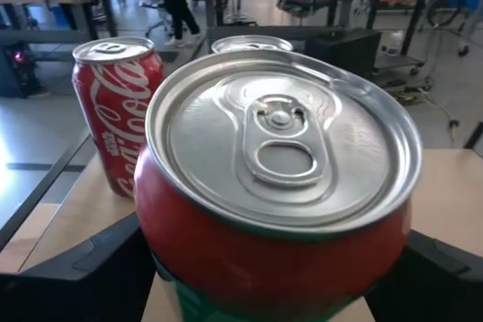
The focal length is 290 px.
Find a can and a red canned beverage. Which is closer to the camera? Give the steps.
Can: pixel (279, 164), depth ≈ 6.6 cm
Red canned beverage: pixel (118, 74), depth ≈ 18.1 cm
Compare the depths: 6.6 < 18.1
Closer to the camera: can
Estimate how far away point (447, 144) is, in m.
2.018
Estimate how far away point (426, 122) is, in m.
2.259
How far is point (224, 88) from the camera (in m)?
0.081
